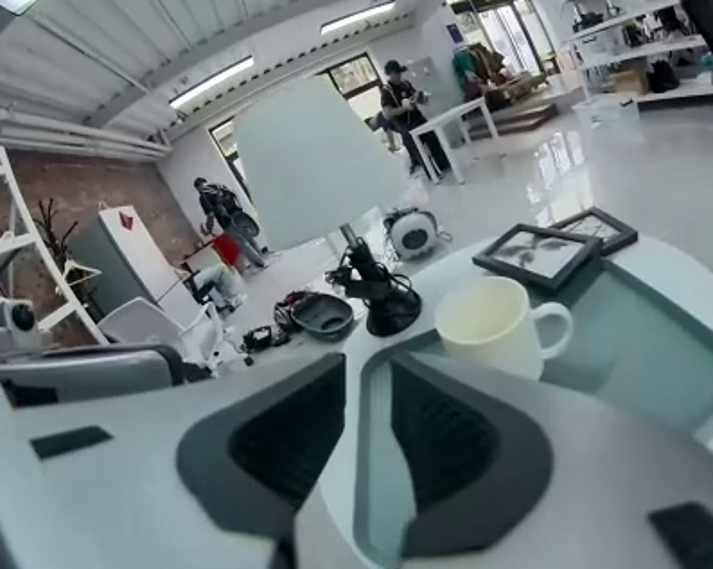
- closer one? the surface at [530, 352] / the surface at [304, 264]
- the surface at [530, 352]
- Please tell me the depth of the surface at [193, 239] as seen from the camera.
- approx. 13.8 feet
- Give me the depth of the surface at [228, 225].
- approx. 12.3 feet
